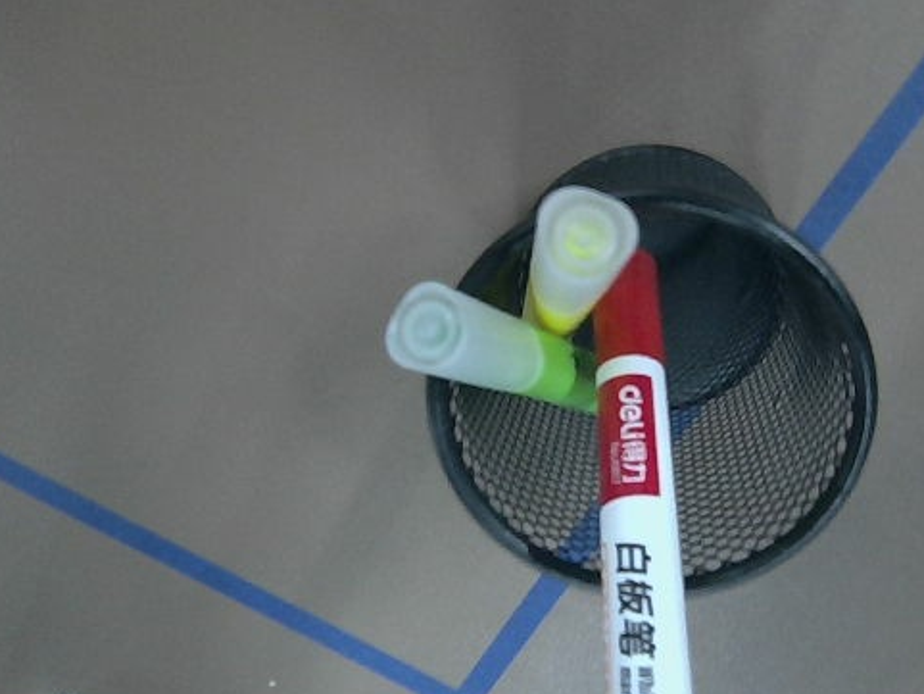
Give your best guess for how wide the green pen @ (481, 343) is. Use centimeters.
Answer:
1.4 cm
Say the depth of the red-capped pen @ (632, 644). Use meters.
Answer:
0.149 m
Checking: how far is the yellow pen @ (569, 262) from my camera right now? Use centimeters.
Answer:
15.5 cm
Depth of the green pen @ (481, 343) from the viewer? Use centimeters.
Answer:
15.7 cm
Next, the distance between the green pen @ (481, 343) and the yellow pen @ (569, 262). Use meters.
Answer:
0.021 m
